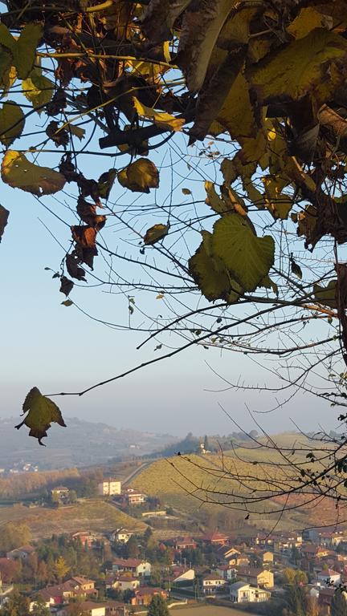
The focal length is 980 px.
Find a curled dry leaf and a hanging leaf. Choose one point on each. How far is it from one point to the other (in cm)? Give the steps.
Curled dry leaf: at (40, 414), depth ≈ 179.6 cm
Hanging leaf: at (242, 250), depth ≈ 149.0 cm
Difference across the image ≈ 44.7 cm
Depth difference = 179.6 − 149.0 = 30.6 cm
Distance = √(difference across the image² + depth difference²) = √(44.7² + 30.6²) = 54.2 cm
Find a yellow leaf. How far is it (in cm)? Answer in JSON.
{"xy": [237, 111], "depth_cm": 141.1}
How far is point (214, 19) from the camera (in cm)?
121.0
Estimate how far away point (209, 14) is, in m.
1.21
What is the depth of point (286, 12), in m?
1.32
